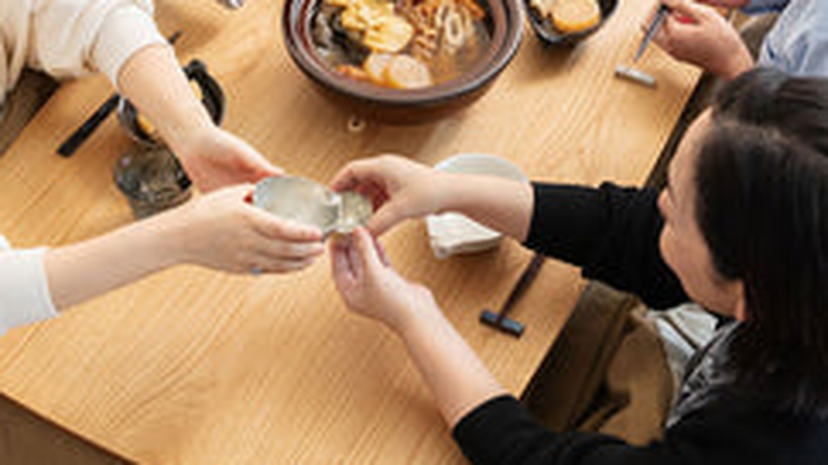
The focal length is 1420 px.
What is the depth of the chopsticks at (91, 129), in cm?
169.5
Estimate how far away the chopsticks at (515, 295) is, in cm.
153.6
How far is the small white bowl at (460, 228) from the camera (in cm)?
158.7
